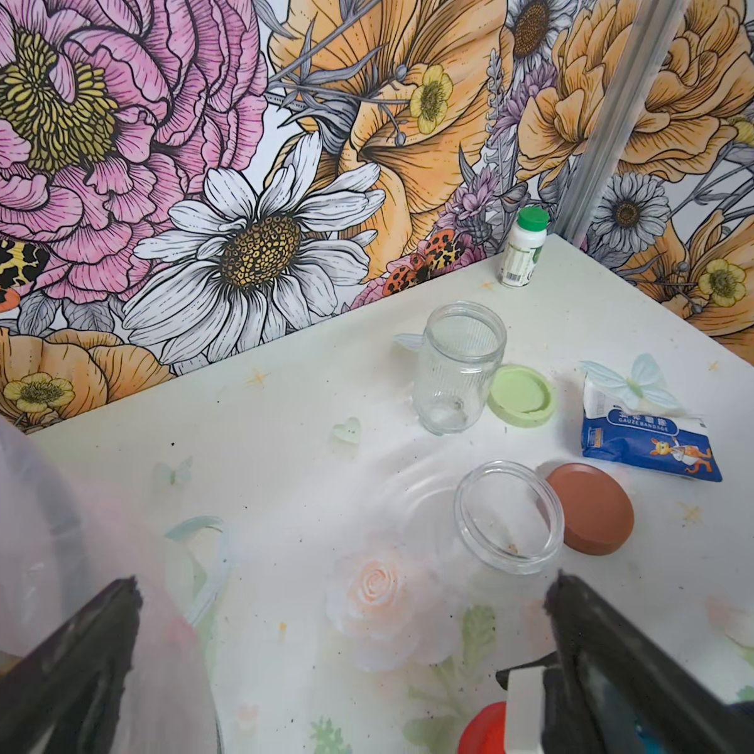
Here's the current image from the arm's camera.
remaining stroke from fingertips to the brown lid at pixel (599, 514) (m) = 0.24
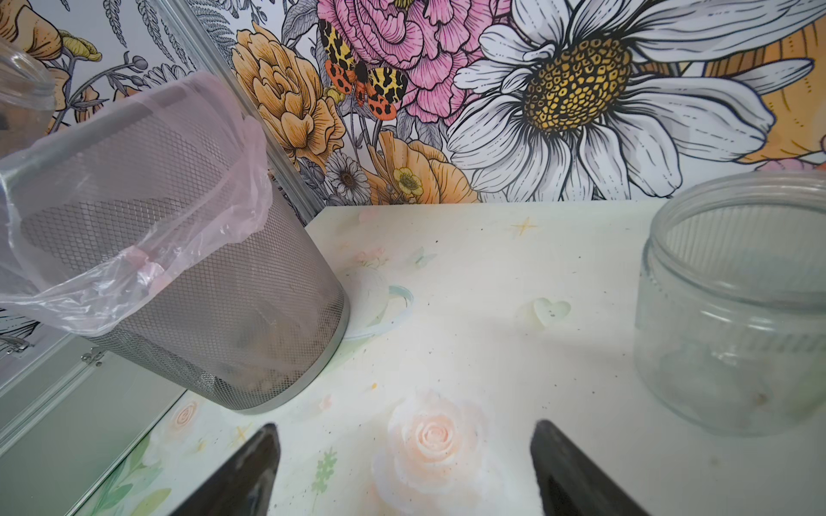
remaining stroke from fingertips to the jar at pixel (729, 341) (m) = 0.04
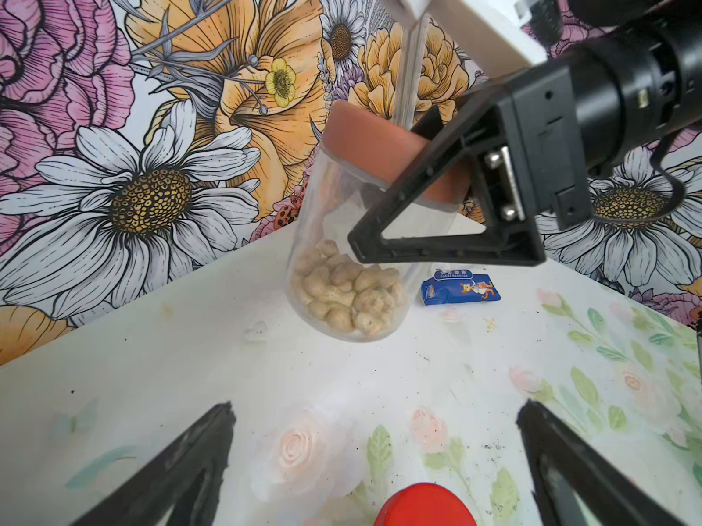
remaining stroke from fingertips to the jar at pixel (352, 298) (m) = 0.07
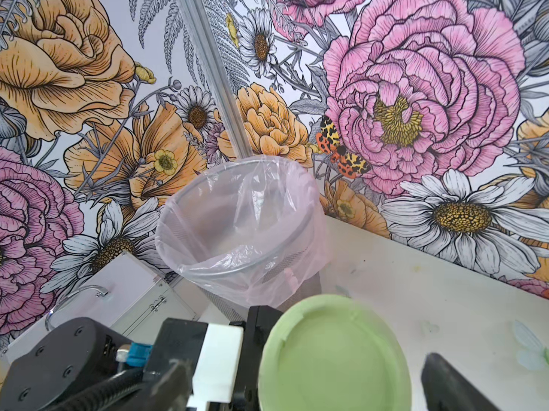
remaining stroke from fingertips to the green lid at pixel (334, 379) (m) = 0.02
